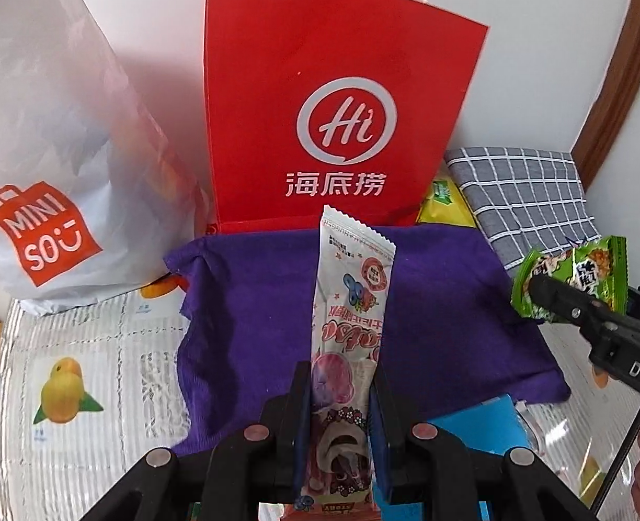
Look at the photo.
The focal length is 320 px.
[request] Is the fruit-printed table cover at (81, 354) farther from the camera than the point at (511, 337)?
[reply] no
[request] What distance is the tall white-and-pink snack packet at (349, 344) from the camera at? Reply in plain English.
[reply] In this image, the depth of the tall white-and-pink snack packet at (349, 344) is roughly 4.1 inches.
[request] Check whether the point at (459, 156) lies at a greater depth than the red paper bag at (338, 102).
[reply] yes
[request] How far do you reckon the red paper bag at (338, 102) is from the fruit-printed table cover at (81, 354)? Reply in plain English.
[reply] The distance separating the red paper bag at (338, 102) and the fruit-printed table cover at (81, 354) is roughly 12.5 inches.
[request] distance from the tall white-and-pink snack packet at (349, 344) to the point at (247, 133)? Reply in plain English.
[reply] The point at (247, 133) lies at a distance from the tall white-and-pink snack packet at (349, 344) of about 7.7 inches.
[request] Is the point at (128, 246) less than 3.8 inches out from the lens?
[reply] no
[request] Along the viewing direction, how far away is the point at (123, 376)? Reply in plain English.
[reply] The z-distance from the camera to the point at (123, 376) is 9.1 inches.
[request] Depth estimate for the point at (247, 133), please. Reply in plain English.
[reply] Looking through the camera, the point at (247, 133) is about 9.3 inches away.
